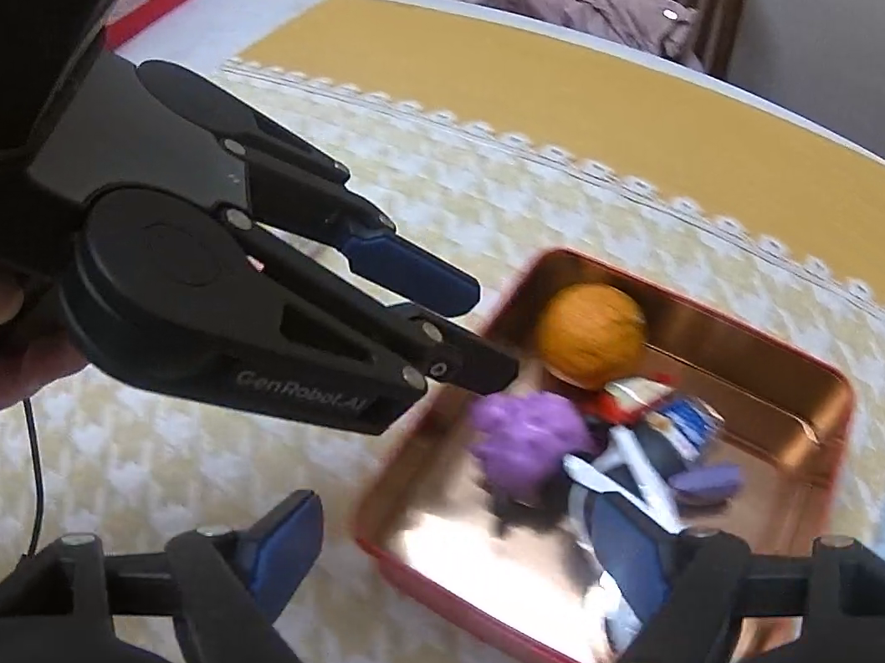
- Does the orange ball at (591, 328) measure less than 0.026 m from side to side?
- Nope.
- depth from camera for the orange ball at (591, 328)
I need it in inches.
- The depth is 12 in.
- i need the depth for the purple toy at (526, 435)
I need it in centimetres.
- It's about 28 cm away.
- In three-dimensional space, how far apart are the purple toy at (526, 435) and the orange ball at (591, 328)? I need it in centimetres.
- It's about 6 cm.
